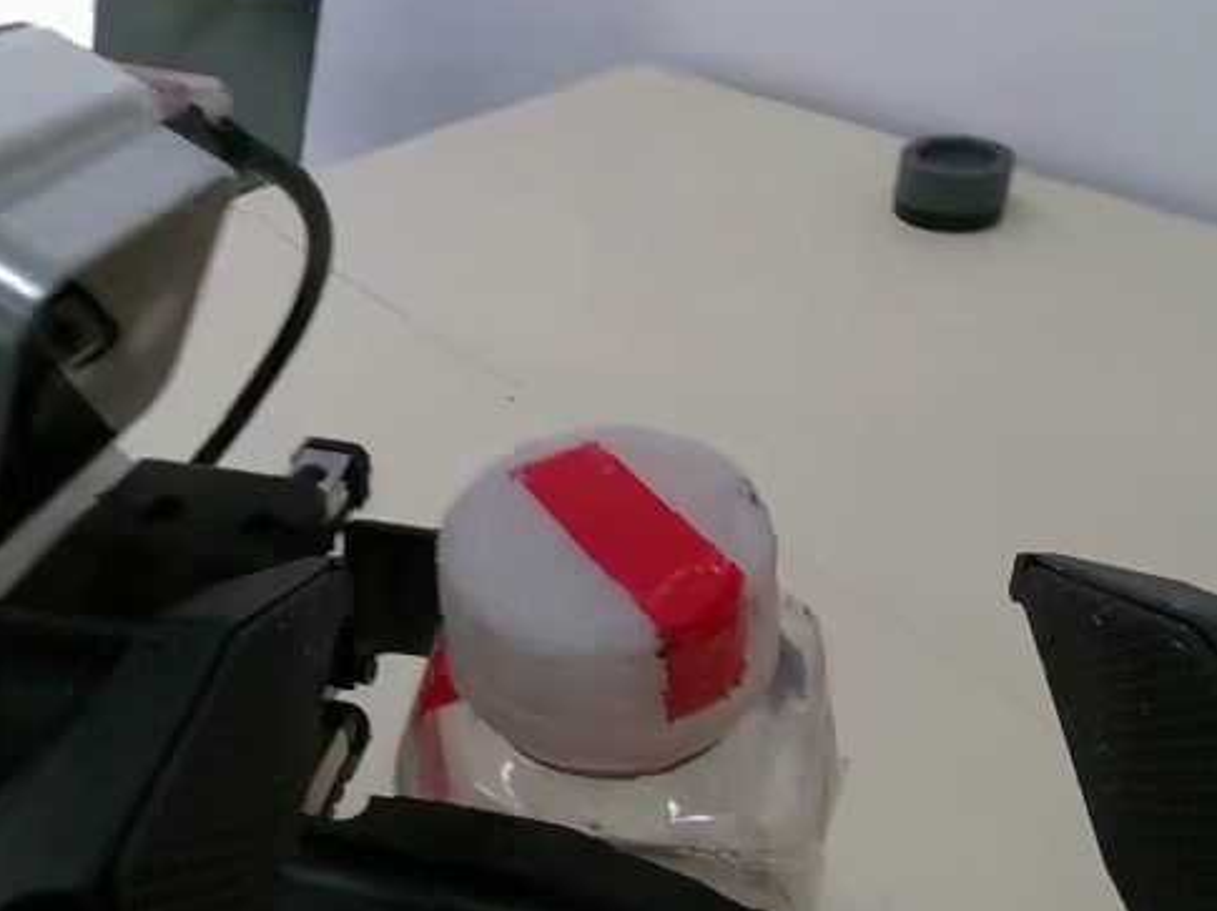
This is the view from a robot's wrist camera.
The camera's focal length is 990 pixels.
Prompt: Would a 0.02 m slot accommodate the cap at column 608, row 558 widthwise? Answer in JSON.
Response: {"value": false}

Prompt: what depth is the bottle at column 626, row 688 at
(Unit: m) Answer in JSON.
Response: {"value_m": 0.097}

